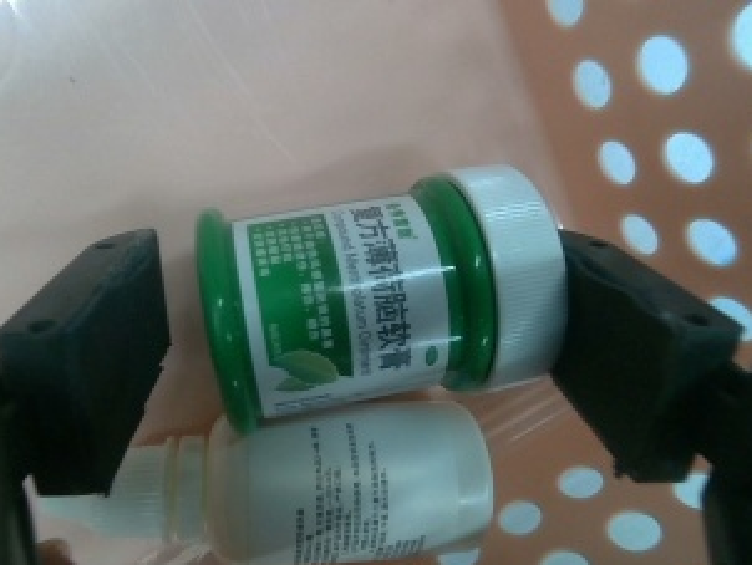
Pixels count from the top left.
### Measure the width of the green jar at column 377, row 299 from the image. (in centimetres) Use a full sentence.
The breadth of the green jar at column 377, row 299 is about 3cm.

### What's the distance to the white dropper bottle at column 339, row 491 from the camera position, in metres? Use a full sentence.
The white dropper bottle at column 339, row 491 has a depth from the camera of 0.10m.

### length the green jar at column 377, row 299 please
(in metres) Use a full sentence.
Tip to tip, the green jar at column 377, row 299 measures about 0.05m.

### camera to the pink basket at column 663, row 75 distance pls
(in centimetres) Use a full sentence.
The pink basket at column 663, row 75 appears at a camera distance of 8cm.

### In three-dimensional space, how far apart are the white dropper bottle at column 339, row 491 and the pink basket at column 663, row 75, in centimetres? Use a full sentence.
Taking depth into account, the white dropper bottle at column 339, row 491 and the pink basket at column 663, row 75 are 8cm apart.

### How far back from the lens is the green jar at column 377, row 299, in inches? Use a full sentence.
The green jar at column 377, row 299 appears at a camera distance of 3in.

